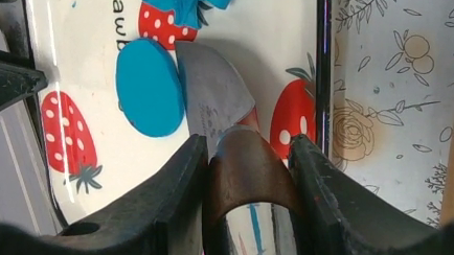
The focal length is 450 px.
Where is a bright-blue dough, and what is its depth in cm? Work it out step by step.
Pixel: (149, 85)
Edge pixels: (135, 41), (162, 136)
Apparent size = √((162 − 135)² + (136 − 41)²) = 99 px
Physical size ≈ 6.3 cm
Depth = focal length × physical size / apparent size = 450 × 6.3 / 99 = 28.6 cm
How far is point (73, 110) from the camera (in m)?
0.36
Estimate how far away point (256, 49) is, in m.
0.23
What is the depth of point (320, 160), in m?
0.12
